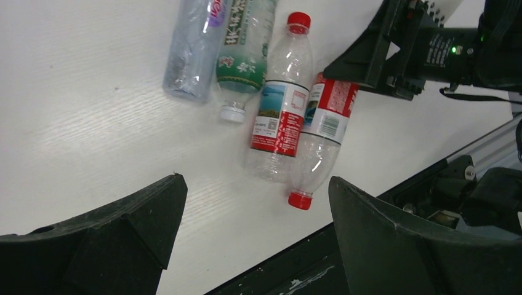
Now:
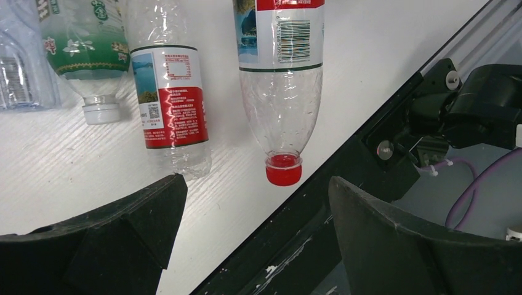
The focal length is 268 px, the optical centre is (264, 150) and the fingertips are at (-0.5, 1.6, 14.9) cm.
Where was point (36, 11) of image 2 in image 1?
[224, 38]
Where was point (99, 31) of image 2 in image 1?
[260, 62]
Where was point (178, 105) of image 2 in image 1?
[290, 125]
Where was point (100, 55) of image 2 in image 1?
[255, 76]
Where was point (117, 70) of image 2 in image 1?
[257, 89]
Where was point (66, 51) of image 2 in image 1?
[238, 68]
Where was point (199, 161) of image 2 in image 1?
[285, 169]
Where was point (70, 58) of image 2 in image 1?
[238, 73]
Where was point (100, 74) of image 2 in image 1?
[248, 89]
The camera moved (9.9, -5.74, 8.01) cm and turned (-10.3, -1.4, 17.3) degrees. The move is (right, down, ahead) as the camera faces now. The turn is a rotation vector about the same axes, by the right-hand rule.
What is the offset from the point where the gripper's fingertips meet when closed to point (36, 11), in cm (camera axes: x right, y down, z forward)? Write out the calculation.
Same point in image 1: (224, 38)
Lens distortion: small
With the camera's turn undone = (224, 38) rotated by (10.3, 1.4, -17.3) degrees = (185, -4)
Disparity in x = 185 - 36 = 149 px
Pixels from centre = 185 - 264 = -79 px
Depth = (focal length × move right - pixels from centre × move ahead) / disparity = (268 × 9.9 - (-79) × 8.01) / 149 = (2653.2 - (-632.79)) / 149 = 3285.99 / 149 = 22.1 cm
Right of the camera ≈ -19.0 cm
Down from the camera ≈ -11.6 cm
From the fingertips = (right, down, depth) - fingertips = (-19.0, -11.6, 22.1) - (-0.5, 1.6, 14.9) = (-18.5, -13.2, 7.2) cm
Between the fingers? no
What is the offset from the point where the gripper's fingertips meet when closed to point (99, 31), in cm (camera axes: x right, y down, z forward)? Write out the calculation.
Same point in image 1: (260, 62)
Lens distortion: small
With the camera's turn undone = (260, 62) rotated by (10.3, 1.4, -17.3) degrees = (231, 10)
Disparity in x = 231 - 99 = 132 px
Pixels from centre = 231 - 264 = -33 px
Depth = (focal length × move right - pixels from centre × move ahead) / disparity = (268 × 9.9 - (-33) × 8.01) / 132 = (2653.2 - (-264.33)) / 132 = 2917.53 / 132 = 22.1 cm
Right of the camera ≈ -13.9 cm
Down from the camera ≈ -10.0 cm
From the fingertips = (right, down, depth) - fingertips = (-13.9, -10.0, 22.1) - (-0.5, 1.6, 14.9) = (-13.4, -11.6, 7.2) cm
Between the fingers? no
